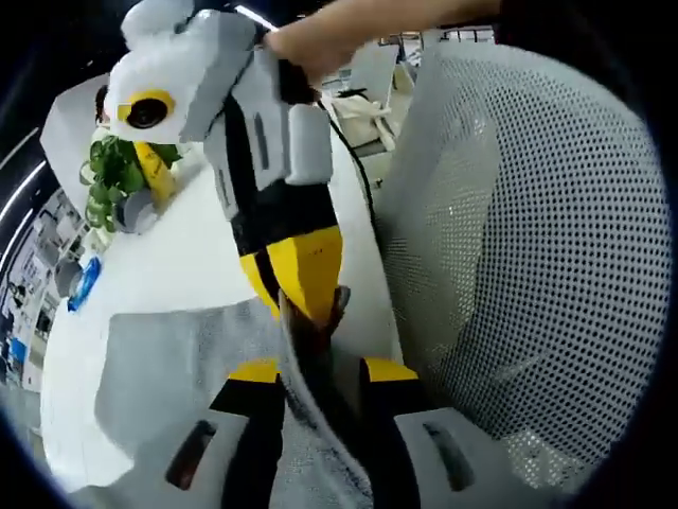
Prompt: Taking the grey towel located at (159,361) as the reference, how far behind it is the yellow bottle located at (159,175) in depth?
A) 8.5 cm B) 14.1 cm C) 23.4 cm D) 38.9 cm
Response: C

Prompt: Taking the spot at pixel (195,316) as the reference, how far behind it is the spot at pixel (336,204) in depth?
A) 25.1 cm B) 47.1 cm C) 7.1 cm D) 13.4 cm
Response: C

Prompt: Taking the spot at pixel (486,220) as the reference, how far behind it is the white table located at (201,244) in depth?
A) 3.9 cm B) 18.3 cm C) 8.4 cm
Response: B

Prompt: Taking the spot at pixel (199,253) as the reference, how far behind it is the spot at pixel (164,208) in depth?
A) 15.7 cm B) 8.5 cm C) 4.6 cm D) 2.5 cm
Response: A

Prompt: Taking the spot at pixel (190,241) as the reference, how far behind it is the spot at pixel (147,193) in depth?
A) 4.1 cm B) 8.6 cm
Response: B

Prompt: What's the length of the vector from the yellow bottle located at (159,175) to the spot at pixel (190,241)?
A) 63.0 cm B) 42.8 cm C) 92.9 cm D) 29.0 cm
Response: D

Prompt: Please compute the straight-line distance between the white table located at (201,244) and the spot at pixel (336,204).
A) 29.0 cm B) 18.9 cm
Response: B

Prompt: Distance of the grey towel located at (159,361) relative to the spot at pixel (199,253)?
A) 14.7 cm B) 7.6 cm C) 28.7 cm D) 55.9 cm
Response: A

